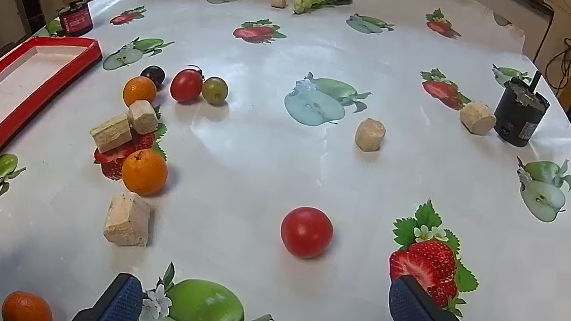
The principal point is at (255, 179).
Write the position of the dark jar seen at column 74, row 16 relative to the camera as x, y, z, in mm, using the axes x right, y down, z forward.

(-328, -297, 405)

